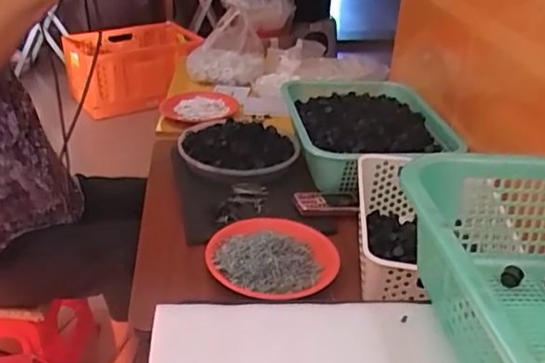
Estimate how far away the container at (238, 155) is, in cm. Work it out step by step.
Edge pixels: (176, 149), (300, 149)
Real size: about 24.1 cm
Size in pixels = 300 - 176 = 124 px
Focal length: about 570 px
Depth = focal length * real size / size in pixels = 570 * 24.1 / 124 = 110.8 cm
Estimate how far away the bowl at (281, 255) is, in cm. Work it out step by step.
Edge pixels: (205, 259), (340, 259)
Real size: about 20.2 cm
Size in pixels = 340 - 205 = 135 px
Depth = focal length * real size / size in pixels = 570 * 20.2 / 135 = 85.3 cm
